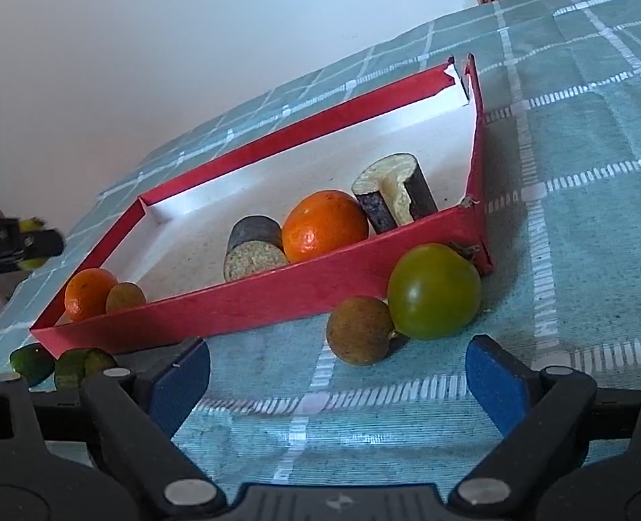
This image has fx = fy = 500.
Guess how far point (x=276, y=453) is from the lens.

177 mm.

how far point (x=466, y=260) from point (x=448, y=340)

30 mm.

Depth to point (x=282, y=355), please.

224 mm.

How far off is point (x=448, y=340) from whoever took this picture?

180 mm.

Estimate the camera's range to point (x=490, y=301).

186 mm.

In this picture, how far from the camera is point (x=225, y=428)?

200 mm.

Work out how far point (x=215, y=250) is from the camera's viewpoint.

347 mm.

please estimate depth for point (x=466, y=260)

177 mm.

